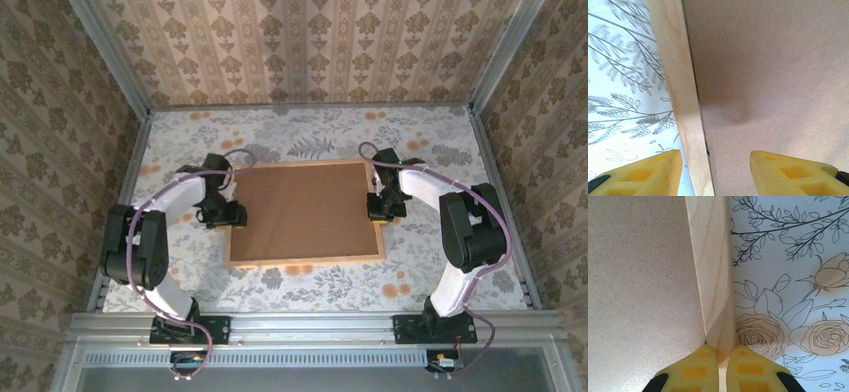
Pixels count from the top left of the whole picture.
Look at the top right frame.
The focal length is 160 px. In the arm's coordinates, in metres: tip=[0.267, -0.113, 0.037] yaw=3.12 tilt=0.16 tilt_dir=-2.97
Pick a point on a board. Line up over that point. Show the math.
Board: at (771, 73)
Where the gripper would land: (717, 132)
Offset right in the image ≈ 0.035 m
Offset up in the image ≈ 0.042 m
Image right, in the arm's axes = (cos(yaw), sin(yaw)) = (cos(3.12), sin(3.12)) = (-1.000, 0.022)
Image up, in the arm's axes = (-sin(yaw), cos(yaw)) = (-0.022, -1.000)
Move = offset right · image right + offset up · image up = 0.035 · (-1.000, 0.022) + 0.042 · (-0.022, -1.000) = (-0.036, -0.041) m
Target = tip + move = (0.267, -0.113) + (-0.036, -0.041) = (0.231, -0.154) m
Distance to move = √((-0.036)² + (-0.041)²) = 0.055 m
Lined up before moving (within 0.02 m)? 0.055 ≥ 0.02, so no
